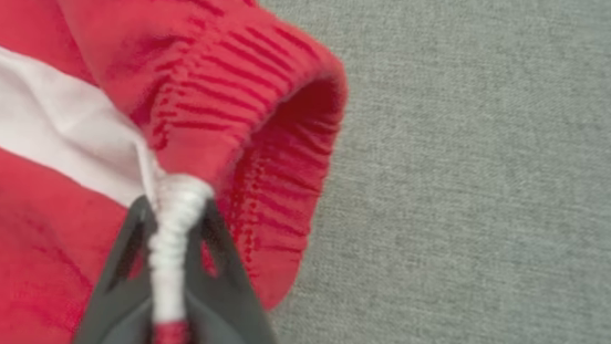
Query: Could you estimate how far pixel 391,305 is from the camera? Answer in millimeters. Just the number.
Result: 150
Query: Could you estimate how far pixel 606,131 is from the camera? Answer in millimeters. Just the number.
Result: 193
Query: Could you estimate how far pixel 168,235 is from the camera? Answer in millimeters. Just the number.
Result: 81
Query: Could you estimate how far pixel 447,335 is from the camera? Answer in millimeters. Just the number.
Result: 148
